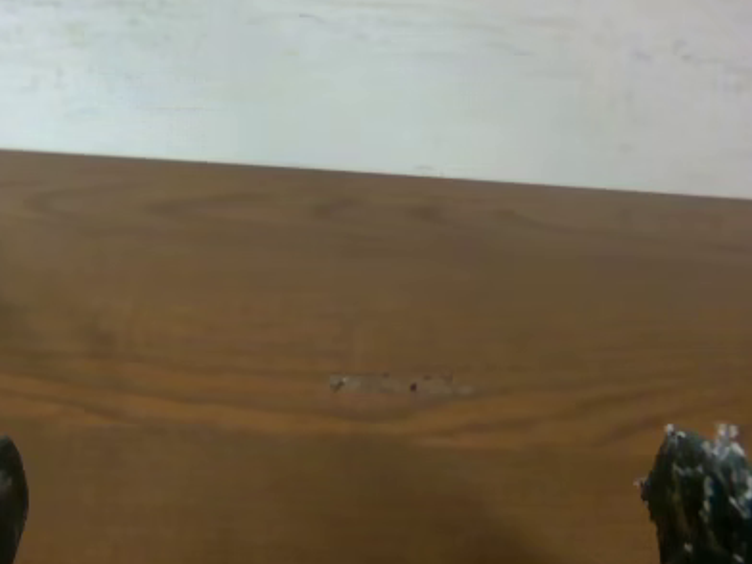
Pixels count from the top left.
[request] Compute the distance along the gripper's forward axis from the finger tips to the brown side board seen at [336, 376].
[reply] Approximately 9.3 inches.
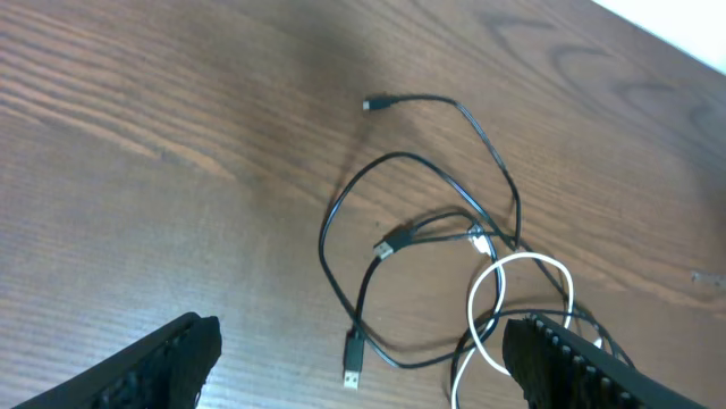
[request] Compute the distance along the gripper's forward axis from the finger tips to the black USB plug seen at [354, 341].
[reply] Approximately 6.3 inches.
